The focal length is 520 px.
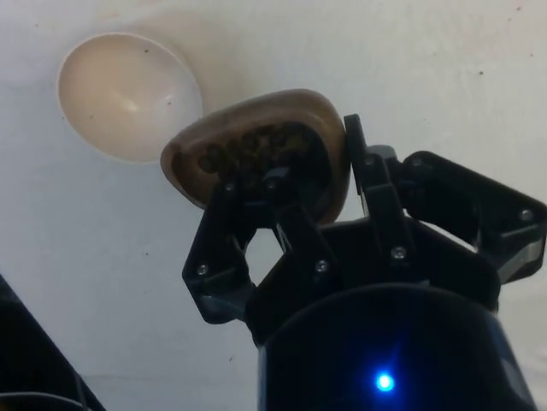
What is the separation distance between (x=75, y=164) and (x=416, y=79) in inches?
13.69

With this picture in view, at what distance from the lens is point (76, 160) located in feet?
1.75

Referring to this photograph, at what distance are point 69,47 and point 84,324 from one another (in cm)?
38.4

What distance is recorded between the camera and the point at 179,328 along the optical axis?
0.70 meters

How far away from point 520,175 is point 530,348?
1.000 ft

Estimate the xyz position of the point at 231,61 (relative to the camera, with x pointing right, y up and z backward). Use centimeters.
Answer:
(-3.9, 13.7, -46.8)

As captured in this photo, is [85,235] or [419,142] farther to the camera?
[85,235]

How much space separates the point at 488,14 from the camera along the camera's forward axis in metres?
0.44

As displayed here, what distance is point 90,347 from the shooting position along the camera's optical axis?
2.387 ft

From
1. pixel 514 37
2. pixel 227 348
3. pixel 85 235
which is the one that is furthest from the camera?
pixel 227 348

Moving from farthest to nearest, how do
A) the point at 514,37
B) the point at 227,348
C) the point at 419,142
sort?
the point at 227,348 → the point at 419,142 → the point at 514,37

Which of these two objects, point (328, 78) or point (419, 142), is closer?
point (328, 78)

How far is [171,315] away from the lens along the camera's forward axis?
0.69m

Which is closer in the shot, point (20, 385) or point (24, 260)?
point (24, 260)

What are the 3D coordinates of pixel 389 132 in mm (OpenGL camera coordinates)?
(112, 81, -512)

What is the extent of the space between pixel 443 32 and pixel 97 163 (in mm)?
354

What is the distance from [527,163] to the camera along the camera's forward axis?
53.3cm

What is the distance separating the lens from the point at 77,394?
796mm

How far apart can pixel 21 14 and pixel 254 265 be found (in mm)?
351

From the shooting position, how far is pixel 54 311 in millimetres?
681

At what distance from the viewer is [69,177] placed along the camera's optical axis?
1.800 feet

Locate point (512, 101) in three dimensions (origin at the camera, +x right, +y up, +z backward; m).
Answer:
(0.222, 0.106, -0.490)

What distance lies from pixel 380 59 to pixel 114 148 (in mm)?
253
